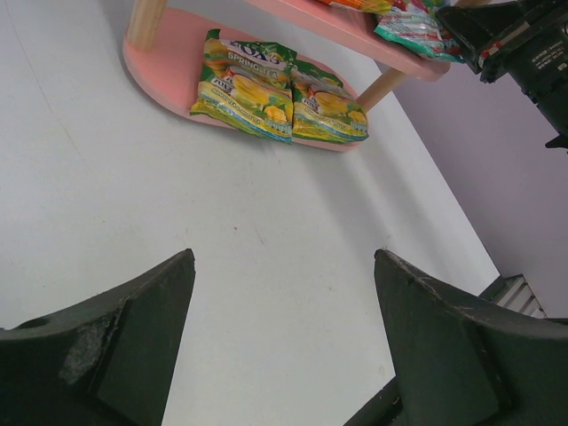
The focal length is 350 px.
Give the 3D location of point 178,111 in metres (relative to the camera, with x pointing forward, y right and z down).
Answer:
(0.407, -0.127, -0.123)

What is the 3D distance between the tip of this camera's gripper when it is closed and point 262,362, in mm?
245

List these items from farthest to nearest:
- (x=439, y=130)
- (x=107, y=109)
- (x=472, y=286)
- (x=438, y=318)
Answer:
(x=439, y=130), (x=472, y=286), (x=107, y=109), (x=438, y=318)

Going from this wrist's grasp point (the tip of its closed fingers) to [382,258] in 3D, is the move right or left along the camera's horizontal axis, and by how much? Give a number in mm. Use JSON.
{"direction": "right", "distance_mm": 39}

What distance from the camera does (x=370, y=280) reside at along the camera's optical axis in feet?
1.598

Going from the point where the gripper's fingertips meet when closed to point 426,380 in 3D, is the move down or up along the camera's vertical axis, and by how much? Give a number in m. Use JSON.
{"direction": "down", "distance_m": 0.027}

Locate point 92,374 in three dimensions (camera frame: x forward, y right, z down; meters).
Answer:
(0.072, -0.041, 0.033)

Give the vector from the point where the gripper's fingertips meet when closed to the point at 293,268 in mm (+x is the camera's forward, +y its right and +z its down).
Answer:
(275, 10, 47)

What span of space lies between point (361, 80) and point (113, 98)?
0.502 metres

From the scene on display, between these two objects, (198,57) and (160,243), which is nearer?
(160,243)

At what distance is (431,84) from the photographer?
77.4 centimetres

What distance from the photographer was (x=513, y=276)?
0.739m

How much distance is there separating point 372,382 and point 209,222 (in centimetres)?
27.4

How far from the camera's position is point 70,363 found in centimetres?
6.5

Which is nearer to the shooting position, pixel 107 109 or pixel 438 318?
pixel 438 318

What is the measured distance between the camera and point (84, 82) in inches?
14.87

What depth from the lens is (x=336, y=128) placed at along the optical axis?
48.6cm

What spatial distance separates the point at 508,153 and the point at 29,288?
801mm

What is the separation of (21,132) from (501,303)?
0.769 meters

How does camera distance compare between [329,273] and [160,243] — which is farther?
[329,273]

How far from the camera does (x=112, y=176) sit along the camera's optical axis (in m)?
0.351

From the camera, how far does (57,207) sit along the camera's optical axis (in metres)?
0.312

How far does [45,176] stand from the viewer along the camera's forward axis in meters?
0.317

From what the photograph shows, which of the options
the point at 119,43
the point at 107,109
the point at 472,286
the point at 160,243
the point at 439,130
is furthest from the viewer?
the point at 439,130

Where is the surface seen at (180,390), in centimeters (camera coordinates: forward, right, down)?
(30.4, -9.4, 15.4)

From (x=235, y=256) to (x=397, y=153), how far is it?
1.394 ft

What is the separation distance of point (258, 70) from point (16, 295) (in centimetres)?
36.2
